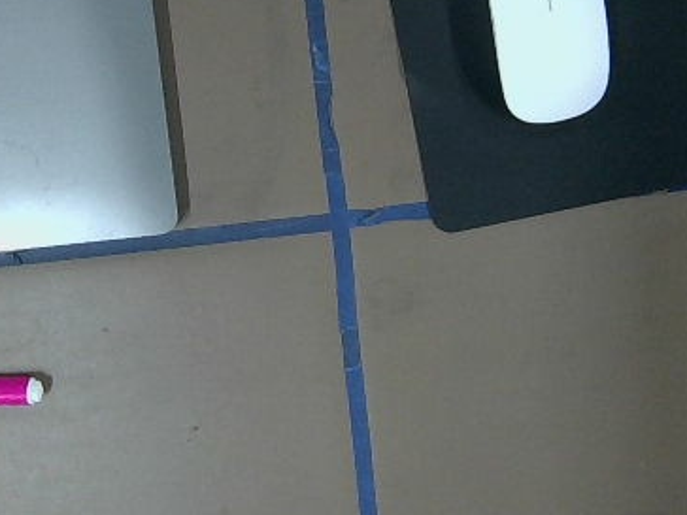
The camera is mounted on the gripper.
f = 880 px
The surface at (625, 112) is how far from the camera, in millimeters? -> about 493 mm
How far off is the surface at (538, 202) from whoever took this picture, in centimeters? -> about 49.7 cm
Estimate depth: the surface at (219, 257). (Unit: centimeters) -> about 49.1 cm
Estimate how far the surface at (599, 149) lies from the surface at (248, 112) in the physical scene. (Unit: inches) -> about 7.7 in
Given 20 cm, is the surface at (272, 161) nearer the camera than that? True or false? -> false
